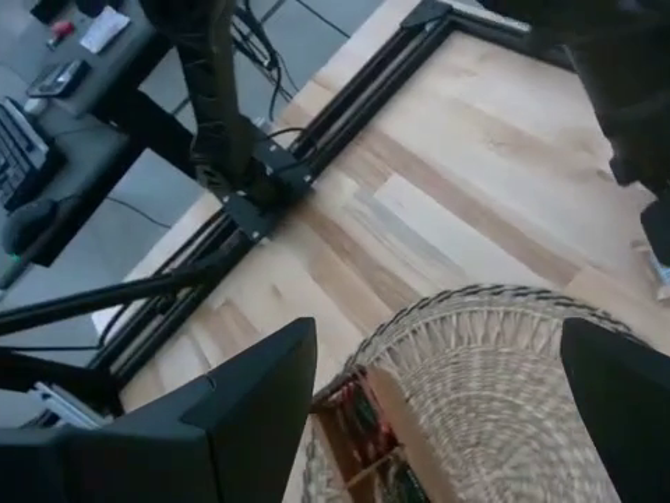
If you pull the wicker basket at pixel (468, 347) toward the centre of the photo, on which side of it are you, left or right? Left.
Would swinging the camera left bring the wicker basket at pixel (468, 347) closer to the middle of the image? No.
